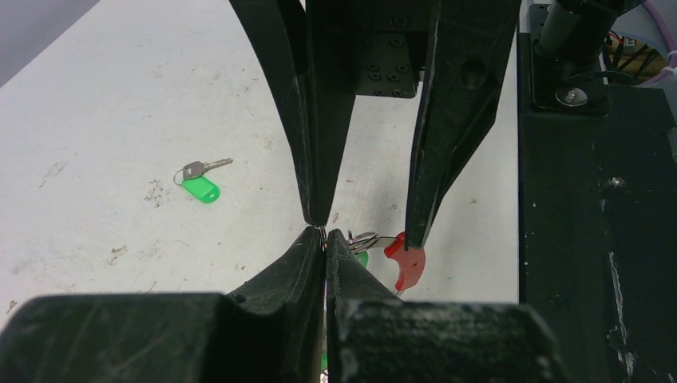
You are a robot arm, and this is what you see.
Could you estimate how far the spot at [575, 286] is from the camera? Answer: 10.3 in
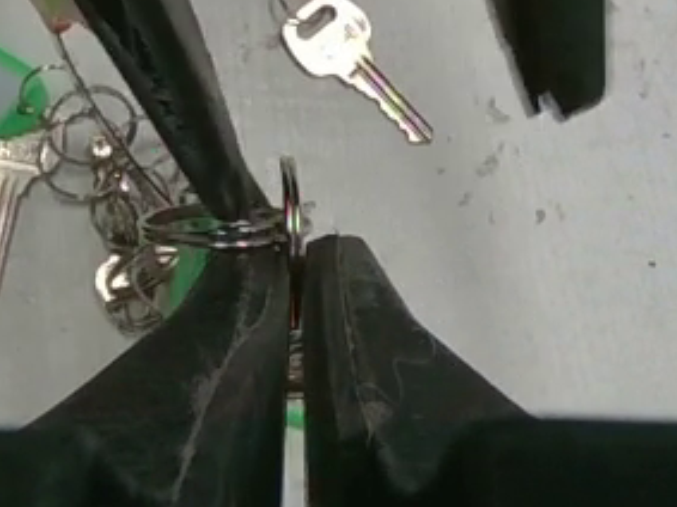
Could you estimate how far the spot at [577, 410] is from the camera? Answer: 11.4 in
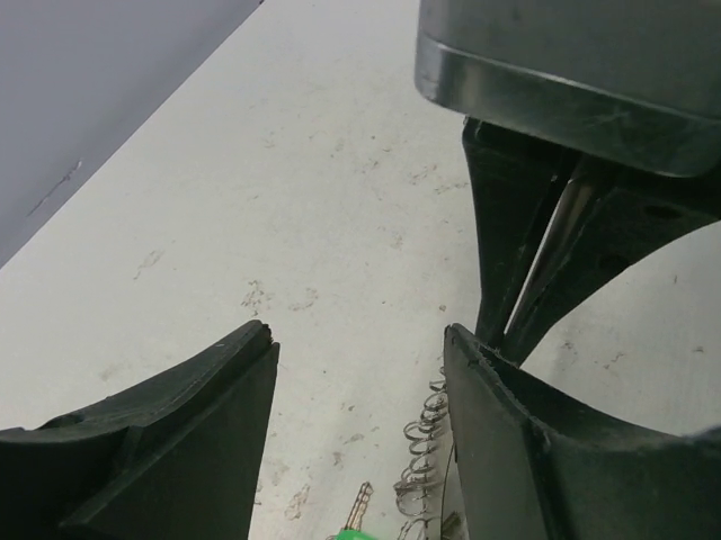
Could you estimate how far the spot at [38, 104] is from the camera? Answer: 23.6 in
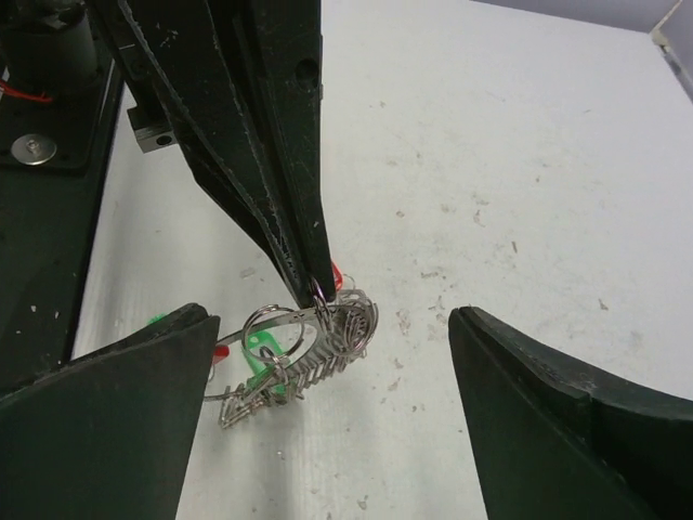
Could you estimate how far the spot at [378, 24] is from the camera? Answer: 21.6 in
